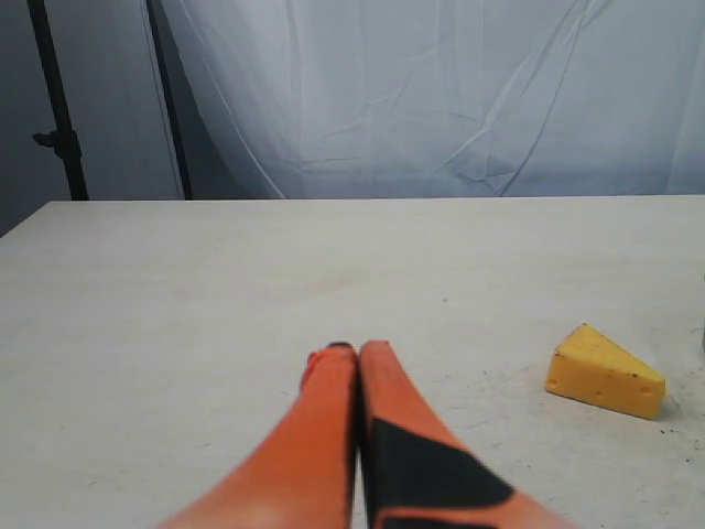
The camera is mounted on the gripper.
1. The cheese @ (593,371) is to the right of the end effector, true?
yes
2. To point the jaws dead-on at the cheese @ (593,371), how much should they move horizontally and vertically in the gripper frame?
right by 15.7 centimeters, down by 13.5 centimeters
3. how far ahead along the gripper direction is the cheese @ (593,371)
20.4 centimeters
